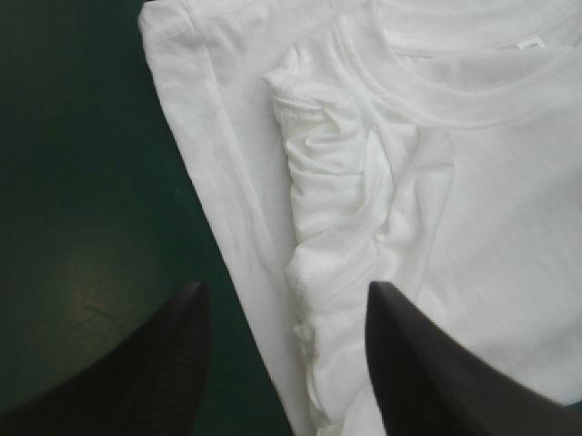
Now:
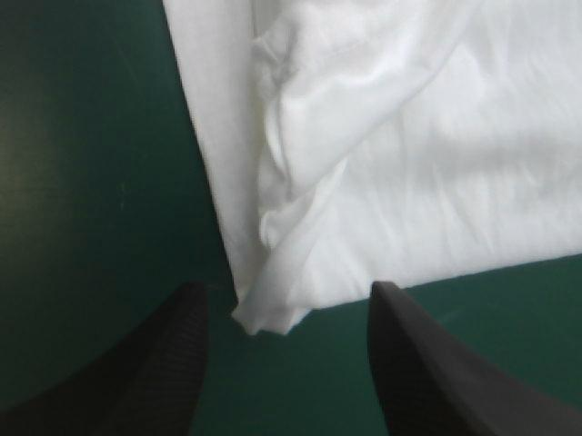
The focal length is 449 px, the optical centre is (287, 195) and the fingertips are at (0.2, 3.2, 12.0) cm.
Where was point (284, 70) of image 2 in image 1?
[312, 348]
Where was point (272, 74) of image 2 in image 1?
[306, 349]
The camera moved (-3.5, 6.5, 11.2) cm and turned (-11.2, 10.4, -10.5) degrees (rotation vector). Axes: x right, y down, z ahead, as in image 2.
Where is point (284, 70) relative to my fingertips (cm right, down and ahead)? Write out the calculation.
Match in image 1: (312, 348)
Lens distortion: small
With the camera's turn undone = (312, 348) rotated by (11.2, -10.4, 10.5) degrees = (211, 251)
Disparity in y = 251 - 70 = 181 px
Pixels from centre = 251 - 195 = 56 px
Depth = (focal length × move down - pixels from centre × move ahead) / disparity = (449 × 6.5 - 56 × 11.2) / 181 = (2918.5 - 627.2) / 181 = 2291.3 / 181 = 12.7 cm
Right of the camera = (x - centre x) × depth / focal length = (284 - 287) × 12.7 / 449 = -0.1 cm
Down from the camera = (y - centre y) × depth / focal length = (70 - 195) × 12.7 / 449 = -3.5 cm
From the fingertips = (right, down, depth) - fingertips = (-0.1, -3.5, 12.7) - (0.2, 3.2, 12.0) = (-0.3, -6.7, 0.7) cm
Between the fingers? no
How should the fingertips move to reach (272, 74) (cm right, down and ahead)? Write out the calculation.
Match in image 1: (306, 349)
Lens distortion: small
With the camera's turn undone = (306, 349) rotated by (11.2, -10.4, 10.5) degrees = (206, 251)
Disparity in y = 251 - 74 = 177 px
Pixels from centre = 251 - 195 = 56 px
Depth = (focal length × move down - pixels from centre × move ahead) / disparity = (449 × 6.5 - 56 × 11.2) / 177 = (2918.5 - 627.2) / 177 = 2291.3 / 177 = 12.9 cm
Right of the camera = (x - centre x) × depth / focal length = (272 - 287) × 12.9 / 449 = -0.4 cm
Down from the camera = (y - centre y) × depth / focal length = (74 - 195) × 12.9 / 449 = -3.5 cm
From the fingertips = (right, down, depth) - fingertips = (-0.4, -3.5, 12.9) - (0.2, 3.2, 12.0) = (-0.6, -6.7, 0.9) cm
Between the fingers? no
